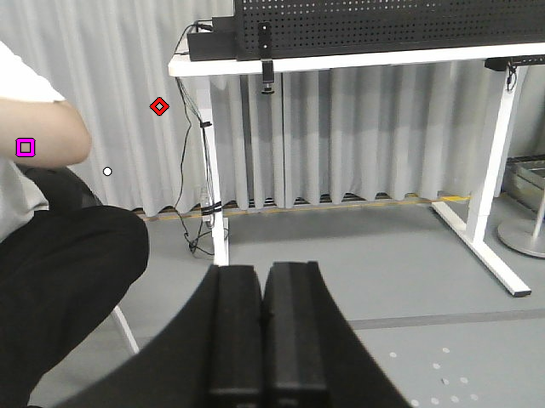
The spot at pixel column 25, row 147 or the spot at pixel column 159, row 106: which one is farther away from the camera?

spot at pixel column 159, row 106

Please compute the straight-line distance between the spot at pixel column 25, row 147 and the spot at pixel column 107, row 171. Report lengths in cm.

141

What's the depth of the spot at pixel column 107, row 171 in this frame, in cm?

196

